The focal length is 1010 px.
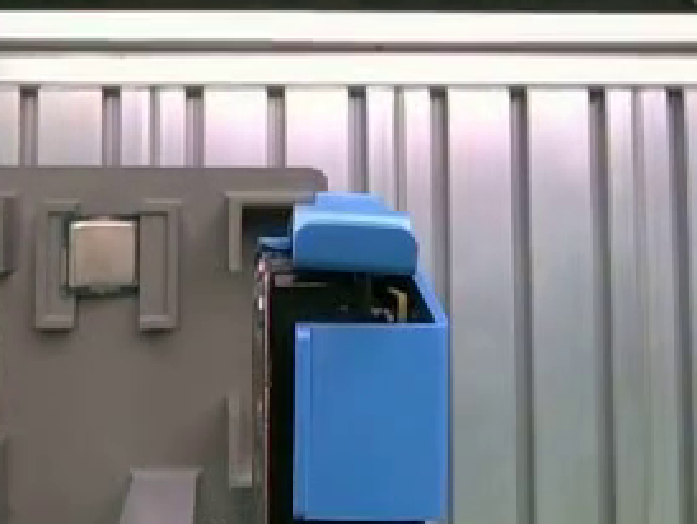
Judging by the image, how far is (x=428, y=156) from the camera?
49.2 centimetres

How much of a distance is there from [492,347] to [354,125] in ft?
0.41

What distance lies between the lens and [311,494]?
129 mm

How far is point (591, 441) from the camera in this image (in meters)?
0.51

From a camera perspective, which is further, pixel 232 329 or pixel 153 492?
pixel 232 329

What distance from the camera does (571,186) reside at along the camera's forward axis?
0.50 metres

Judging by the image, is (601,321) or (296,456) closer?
(296,456)

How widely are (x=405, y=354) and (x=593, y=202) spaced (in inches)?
15.48

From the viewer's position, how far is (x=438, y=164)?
0.50 metres

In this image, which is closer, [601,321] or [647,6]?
[601,321]

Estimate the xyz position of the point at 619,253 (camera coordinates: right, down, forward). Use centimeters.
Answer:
(13.1, -0.5, 50.4)

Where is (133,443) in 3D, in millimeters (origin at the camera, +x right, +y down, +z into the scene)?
(-100, 84, 473)

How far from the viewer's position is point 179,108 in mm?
476

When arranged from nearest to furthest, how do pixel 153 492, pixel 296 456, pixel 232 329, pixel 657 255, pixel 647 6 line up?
pixel 296 456
pixel 153 492
pixel 232 329
pixel 657 255
pixel 647 6

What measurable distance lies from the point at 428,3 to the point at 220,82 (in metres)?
0.89

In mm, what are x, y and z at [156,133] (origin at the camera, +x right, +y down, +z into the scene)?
(-92, -62, 476)

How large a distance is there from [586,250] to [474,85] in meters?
0.10

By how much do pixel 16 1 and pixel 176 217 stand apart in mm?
912

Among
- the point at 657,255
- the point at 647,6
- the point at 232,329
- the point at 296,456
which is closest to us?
the point at 296,456

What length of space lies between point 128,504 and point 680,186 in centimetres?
30.2

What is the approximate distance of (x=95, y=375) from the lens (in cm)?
46.9

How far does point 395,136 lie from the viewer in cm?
49.1

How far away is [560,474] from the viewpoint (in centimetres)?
50.6
